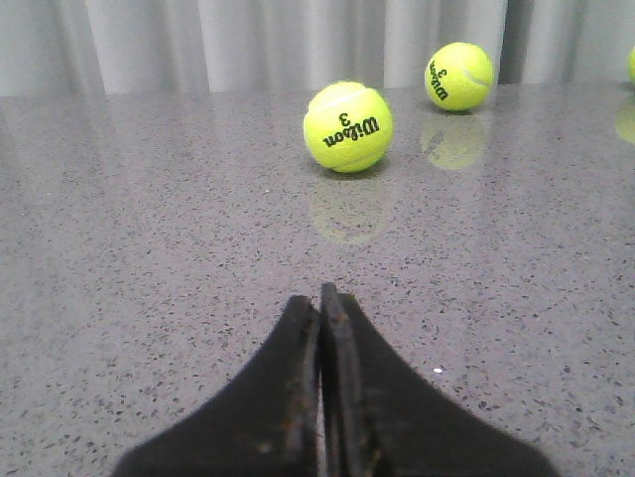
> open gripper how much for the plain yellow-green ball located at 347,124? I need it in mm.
The plain yellow-green ball located at 347,124: about 65 millimetres.
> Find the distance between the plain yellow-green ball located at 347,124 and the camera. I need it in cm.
Approximately 34.2 centimetres.
